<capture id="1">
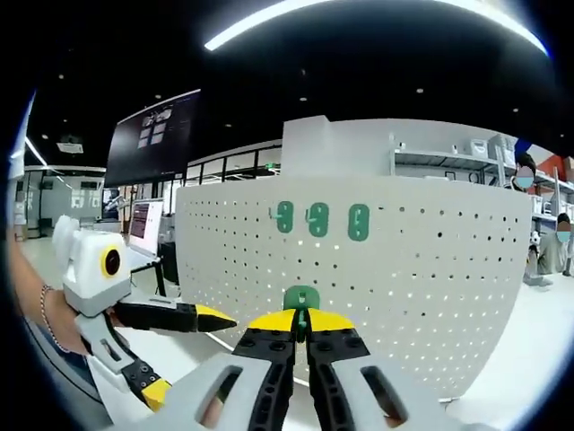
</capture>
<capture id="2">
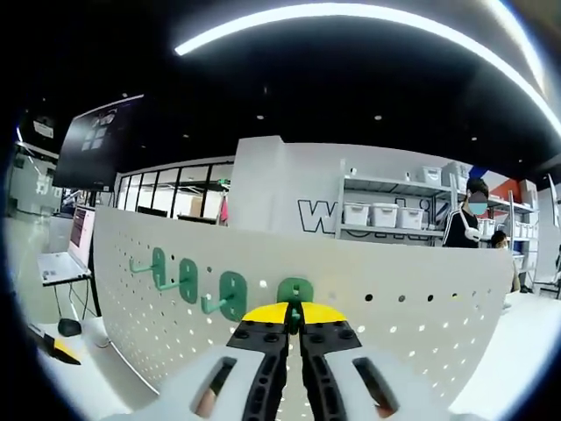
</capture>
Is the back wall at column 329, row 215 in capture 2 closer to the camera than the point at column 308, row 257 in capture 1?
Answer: no
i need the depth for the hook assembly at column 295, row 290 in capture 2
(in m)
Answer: approx. 0.122 metres
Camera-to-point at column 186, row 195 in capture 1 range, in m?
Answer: approx. 0.394 metres
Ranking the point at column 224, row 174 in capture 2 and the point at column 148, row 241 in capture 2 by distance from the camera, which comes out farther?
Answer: the point at column 224, row 174 in capture 2
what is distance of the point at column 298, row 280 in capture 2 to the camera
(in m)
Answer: approx. 0.125 metres
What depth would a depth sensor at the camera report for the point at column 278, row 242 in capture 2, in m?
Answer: approx. 0.134 metres
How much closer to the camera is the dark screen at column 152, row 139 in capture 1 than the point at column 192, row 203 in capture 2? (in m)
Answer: 3.164 metres
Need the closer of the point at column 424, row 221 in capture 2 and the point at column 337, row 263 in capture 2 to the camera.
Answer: the point at column 337, row 263 in capture 2
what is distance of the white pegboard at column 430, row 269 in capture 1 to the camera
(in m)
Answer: approx. 0.182 metres
